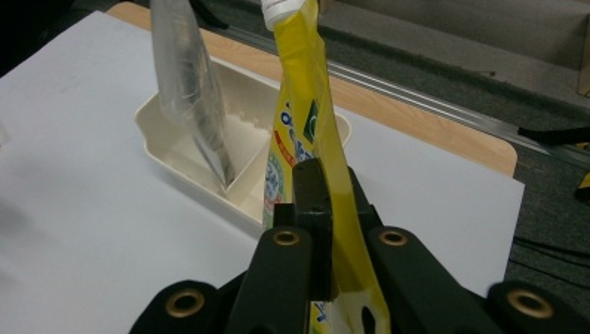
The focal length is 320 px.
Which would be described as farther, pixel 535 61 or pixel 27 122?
pixel 535 61

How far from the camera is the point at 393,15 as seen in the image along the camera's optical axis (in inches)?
59.91

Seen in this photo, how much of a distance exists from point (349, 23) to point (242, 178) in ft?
4.475

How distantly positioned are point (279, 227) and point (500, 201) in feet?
1.372

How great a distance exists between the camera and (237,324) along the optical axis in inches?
1.92

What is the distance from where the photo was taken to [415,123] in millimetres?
490

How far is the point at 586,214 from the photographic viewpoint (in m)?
1.015

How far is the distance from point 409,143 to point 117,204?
0.399 metres

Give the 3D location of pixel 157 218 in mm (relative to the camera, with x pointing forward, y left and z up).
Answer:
(402, 172, -65)

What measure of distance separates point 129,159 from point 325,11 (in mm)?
1388

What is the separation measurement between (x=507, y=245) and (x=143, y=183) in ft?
1.506

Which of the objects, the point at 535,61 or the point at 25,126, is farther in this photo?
the point at 535,61

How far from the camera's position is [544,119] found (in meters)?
1.198

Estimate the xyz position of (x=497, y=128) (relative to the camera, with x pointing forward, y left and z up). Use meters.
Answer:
(1.180, -0.741, 0.142)

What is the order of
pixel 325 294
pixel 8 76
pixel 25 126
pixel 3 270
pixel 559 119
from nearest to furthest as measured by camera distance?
pixel 325 294, pixel 3 270, pixel 25 126, pixel 8 76, pixel 559 119

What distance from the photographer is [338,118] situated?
36.5cm

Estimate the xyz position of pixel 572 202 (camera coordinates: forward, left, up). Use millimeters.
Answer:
(1036, -891, -114)

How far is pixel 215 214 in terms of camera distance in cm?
40.3

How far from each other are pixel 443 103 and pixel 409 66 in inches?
8.98

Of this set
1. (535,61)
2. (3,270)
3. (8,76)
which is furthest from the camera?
(535,61)

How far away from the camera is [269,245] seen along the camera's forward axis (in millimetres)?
70

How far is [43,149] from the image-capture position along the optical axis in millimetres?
461

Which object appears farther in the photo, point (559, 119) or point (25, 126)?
point (559, 119)
